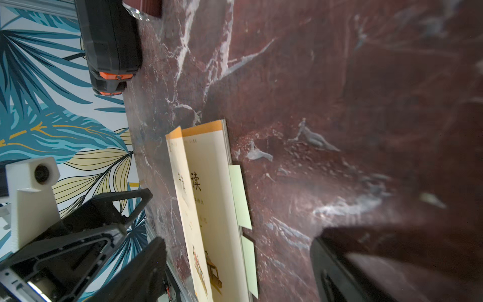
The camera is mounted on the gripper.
Q1. Find the depth of the green sticky note located at 244,220. Use a full sentence.
A1. The picture puts the green sticky note located at 244,220 at a depth of 5.8 inches.

Q2. Give me the side offset to the green sticky note located at 244,220, measured from the fingertips. Use a full sentence.
A2. Centering the tool tip on the green sticky note located at 244,220 calls for a sideways translation of 0.2 inches to the right.

